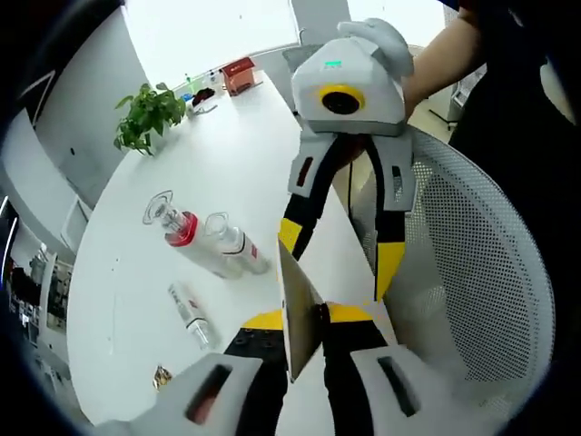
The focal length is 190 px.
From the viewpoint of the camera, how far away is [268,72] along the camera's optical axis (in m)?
1.689

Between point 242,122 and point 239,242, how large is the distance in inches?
22.12

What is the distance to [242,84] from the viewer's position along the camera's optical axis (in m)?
0.899

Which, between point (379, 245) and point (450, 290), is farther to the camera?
point (450, 290)

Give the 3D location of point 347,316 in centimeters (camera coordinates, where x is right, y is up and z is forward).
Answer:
(2.6, -5.0, 8.5)

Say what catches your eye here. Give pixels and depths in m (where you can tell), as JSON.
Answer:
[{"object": "potted plant", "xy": [145, 113], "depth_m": 0.521}, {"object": "clear bottle", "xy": [238, 250]}, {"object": "red-collared bottle", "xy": [186, 238], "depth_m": 0.178}, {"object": "red box", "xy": [241, 73], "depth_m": 0.838}, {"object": "small bottle", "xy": [191, 313], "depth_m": 0.225}]

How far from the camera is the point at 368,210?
0.271 metres

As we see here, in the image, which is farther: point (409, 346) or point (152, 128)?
point (152, 128)

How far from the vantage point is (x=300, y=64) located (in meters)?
1.176

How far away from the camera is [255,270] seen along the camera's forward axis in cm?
25.7

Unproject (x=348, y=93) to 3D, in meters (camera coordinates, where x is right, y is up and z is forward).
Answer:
(0.029, 0.069, 0.087)

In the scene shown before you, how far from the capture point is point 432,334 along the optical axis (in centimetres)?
16.8

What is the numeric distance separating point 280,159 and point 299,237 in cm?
30.7

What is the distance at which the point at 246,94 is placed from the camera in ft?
2.771

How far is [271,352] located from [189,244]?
0.162m

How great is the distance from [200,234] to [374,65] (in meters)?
0.217

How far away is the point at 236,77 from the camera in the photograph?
83.8 cm
